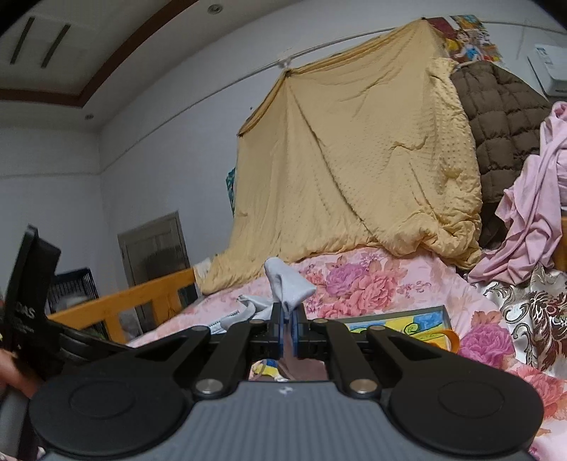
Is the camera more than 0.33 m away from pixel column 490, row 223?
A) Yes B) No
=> A)
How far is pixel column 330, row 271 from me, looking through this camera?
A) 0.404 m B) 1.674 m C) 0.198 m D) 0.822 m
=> D)
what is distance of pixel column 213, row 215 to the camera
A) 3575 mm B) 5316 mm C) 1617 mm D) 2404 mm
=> C)
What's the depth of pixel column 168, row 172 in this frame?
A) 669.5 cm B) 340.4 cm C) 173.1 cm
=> C)
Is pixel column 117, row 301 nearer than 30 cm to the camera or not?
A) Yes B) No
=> B)
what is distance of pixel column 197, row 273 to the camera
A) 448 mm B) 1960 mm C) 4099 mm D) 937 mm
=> D)
